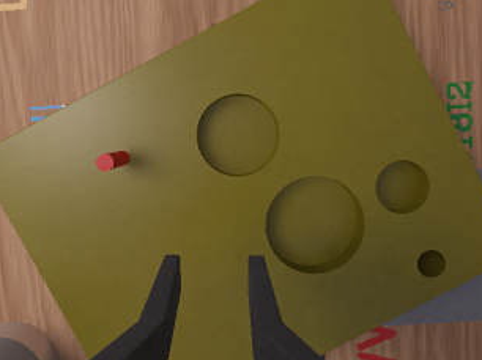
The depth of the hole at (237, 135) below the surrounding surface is 1 cm.
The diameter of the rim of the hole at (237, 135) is 4 cm.
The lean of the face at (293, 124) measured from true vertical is 90 degrees.
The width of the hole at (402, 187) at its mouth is 3 cm.
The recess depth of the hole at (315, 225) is 1 cm.
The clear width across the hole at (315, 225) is 5 cm.
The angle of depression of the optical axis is 82 degrees.
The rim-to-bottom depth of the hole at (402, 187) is 1 cm.
